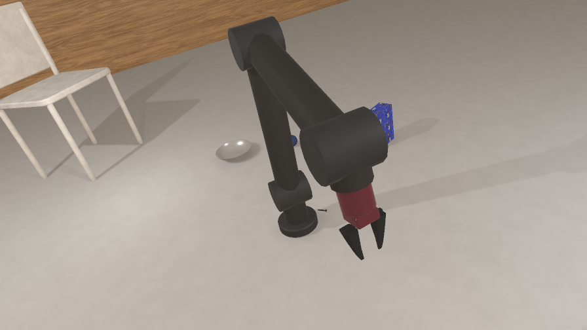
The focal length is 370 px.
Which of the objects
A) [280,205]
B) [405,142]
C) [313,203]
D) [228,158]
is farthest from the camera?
[228,158]

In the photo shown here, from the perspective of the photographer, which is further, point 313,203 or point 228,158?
point 228,158

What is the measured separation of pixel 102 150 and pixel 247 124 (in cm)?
91.3

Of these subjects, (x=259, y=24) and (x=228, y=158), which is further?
(x=228, y=158)

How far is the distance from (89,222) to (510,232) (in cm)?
159.9

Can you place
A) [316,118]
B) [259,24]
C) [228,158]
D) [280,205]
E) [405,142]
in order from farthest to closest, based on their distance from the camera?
[228,158]
[405,142]
[280,205]
[259,24]
[316,118]

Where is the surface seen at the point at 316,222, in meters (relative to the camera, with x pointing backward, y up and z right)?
(-1.281, -0.199, 0.080)

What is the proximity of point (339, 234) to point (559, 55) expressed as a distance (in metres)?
1.761

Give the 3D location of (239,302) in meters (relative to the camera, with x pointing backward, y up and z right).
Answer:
(-1.081, -0.398, -0.157)

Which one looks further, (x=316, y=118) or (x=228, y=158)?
(x=228, y=158)

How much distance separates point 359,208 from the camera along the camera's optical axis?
654 mm

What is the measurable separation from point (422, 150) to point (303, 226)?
2.100 feet

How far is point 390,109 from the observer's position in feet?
5.218

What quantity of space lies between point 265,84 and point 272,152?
0.732 feet

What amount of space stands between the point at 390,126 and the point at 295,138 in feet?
1.453

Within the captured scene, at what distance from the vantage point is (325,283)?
107.2 cm

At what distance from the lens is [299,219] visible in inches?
49.29

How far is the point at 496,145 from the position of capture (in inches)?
57.87

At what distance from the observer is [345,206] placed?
0.663m

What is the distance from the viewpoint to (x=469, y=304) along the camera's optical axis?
928 mm

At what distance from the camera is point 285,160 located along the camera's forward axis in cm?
111.3

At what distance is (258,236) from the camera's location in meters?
1.306

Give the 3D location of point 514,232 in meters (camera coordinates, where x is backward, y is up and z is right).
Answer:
(-1.090, -0.196, 0.646)
